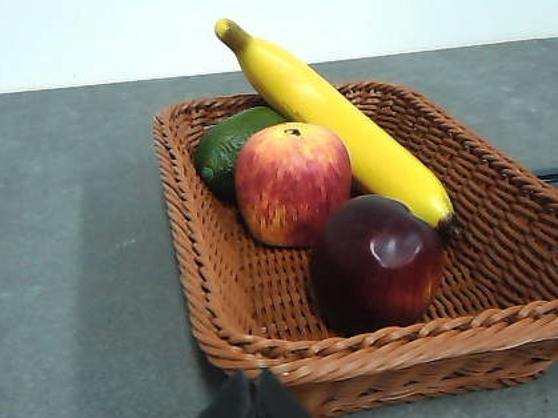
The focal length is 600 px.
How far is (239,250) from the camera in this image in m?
0.366

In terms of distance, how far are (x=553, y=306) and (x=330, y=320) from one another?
10.5 cm

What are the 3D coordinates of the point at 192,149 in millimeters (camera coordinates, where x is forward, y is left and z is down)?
(425, 61, -42)

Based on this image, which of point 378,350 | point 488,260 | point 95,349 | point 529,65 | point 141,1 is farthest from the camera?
point 529,65

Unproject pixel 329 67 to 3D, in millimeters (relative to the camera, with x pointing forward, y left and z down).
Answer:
(737, -60, -169)

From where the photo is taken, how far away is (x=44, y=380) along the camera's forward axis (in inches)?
11.28

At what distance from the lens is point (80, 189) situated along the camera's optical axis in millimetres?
465

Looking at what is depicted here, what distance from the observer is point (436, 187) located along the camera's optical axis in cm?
36.7

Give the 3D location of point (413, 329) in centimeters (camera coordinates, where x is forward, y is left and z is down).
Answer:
(22.3, -4.9, 4.4)

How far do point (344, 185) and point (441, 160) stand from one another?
83 mm

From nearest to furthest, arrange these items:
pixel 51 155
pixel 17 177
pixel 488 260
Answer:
pixel 488 260, pixel 17 177, pixel 51 155

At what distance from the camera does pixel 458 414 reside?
267mm

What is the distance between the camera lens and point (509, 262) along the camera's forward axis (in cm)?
32.3

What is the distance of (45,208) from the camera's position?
44.0cm

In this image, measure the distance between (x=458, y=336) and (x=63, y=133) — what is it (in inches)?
17.79

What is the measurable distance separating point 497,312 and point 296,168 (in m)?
0.140

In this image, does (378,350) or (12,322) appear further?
(12,322)

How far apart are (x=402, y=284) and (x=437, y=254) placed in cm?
2.6

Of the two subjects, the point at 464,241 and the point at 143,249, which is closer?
the point at 464,241

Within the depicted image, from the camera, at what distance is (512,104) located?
614mm

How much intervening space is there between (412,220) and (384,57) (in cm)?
52.5

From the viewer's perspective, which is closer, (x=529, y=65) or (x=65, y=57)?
(x=65, y=57)

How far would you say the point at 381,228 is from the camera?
0.275 metres
